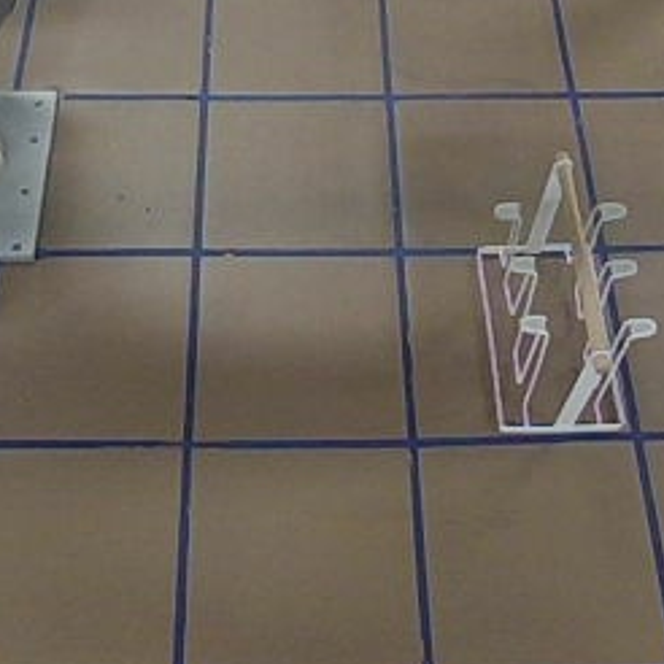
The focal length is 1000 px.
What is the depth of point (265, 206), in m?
1.21
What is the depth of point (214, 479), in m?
1.04
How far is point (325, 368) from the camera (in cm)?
110.5
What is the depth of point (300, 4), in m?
1.38
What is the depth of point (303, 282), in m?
1.16
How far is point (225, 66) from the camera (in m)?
1.32
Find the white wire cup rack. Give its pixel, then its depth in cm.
(557, 341), 110.7 cm
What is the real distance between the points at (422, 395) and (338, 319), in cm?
13.1
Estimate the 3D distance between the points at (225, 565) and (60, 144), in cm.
57.6
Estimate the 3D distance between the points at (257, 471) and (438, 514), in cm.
19.2
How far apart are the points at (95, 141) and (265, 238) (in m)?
0.26
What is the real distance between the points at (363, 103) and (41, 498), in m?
0.64
